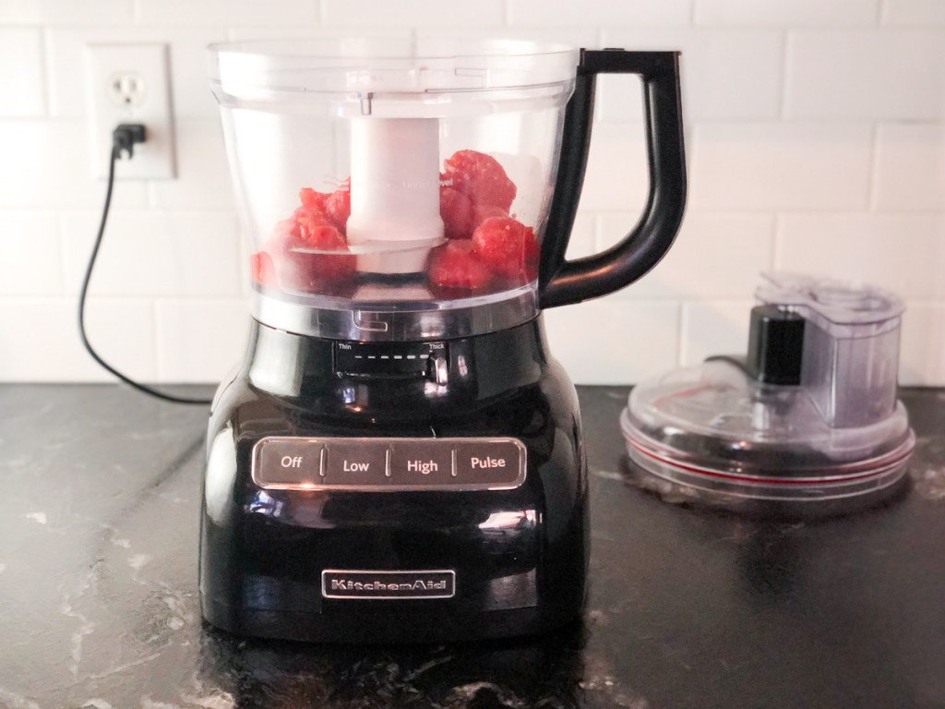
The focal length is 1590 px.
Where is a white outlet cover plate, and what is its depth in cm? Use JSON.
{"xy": [133, 112], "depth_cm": 127.7}
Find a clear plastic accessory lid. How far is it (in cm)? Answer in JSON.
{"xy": [790, 416], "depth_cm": 116.1}
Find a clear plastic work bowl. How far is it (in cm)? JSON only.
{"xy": [392, 167], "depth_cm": 92.4}
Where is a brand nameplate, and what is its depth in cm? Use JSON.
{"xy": [388, 584], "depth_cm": 89.2}
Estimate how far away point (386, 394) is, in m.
0.918
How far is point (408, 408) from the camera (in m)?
0.916
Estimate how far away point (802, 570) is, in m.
1.012
